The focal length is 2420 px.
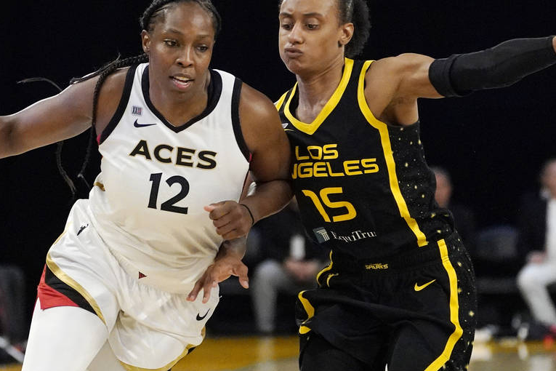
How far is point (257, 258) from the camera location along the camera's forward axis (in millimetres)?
23012

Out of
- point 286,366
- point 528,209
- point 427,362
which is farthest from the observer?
point 528,209

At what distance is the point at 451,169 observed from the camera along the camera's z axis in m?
24.3

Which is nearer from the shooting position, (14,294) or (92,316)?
(92,316)

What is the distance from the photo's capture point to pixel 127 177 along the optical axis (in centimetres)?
710

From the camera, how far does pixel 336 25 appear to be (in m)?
7.36

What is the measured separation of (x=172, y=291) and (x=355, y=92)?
82 centimetres

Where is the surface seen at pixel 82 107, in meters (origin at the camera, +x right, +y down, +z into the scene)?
(-0.59, -0.23, 7.25)

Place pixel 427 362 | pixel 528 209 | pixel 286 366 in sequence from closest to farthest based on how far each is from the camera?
pixel 427 362, pixel 286 366, pixel 528 209

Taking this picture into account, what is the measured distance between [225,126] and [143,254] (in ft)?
1.49

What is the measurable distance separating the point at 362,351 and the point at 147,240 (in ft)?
2.35

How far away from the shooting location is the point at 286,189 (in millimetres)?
7317

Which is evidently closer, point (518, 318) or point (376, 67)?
point (376, 67)

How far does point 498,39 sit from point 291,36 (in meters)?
16.8

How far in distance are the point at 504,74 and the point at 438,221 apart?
2.28 ft

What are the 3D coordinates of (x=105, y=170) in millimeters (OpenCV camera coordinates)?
(-516, -44, 7203)

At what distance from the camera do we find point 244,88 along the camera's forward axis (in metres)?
7.35

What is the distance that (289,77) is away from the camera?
23742 millimetres

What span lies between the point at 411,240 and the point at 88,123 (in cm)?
105

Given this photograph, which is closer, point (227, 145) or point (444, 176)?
point (227, 145)

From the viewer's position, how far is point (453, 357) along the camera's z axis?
7132mm

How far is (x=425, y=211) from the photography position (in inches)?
285

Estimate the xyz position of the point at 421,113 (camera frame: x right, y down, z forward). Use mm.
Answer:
(1441, -728, 24332)
